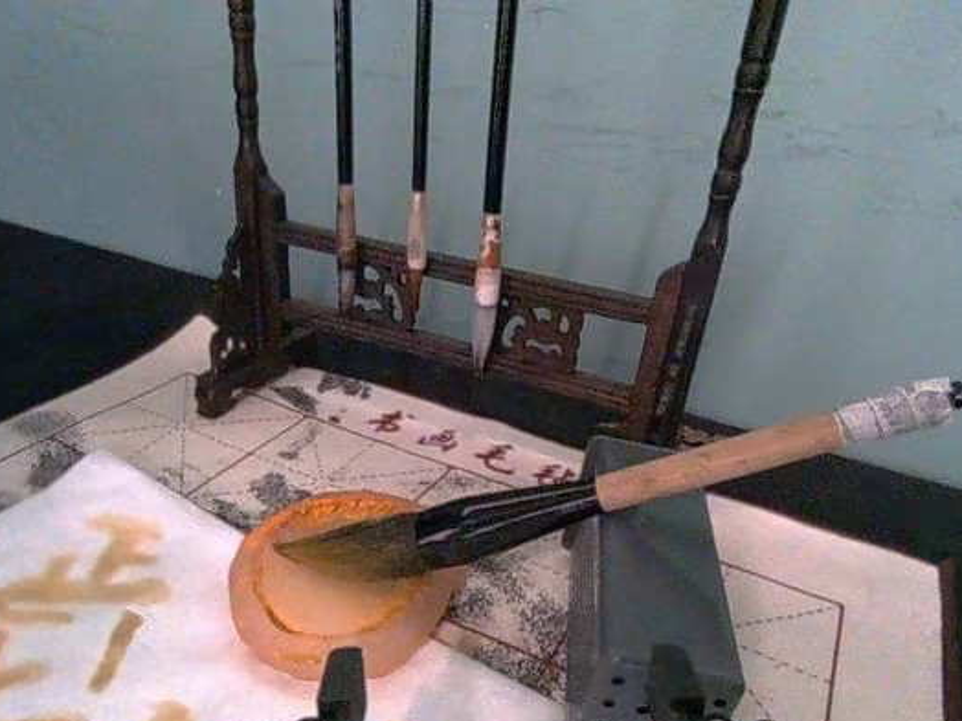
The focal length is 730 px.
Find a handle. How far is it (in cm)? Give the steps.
Position in the image: (922, 404)
Endpoints: (597, 490), (951, 397)
Apparent span = √((951 − 597)² + (490 − 397)²) = 366 px
Real span ≈ 11.2 cm
Distance = focal length × real span ÷ apparent span = 730 × 11.2 ÷ 366 = 22.3 cm
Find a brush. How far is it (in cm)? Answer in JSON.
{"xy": [452, 532], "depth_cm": 27.8}
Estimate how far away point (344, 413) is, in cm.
44.1
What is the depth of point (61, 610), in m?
0.294
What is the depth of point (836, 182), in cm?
38.0
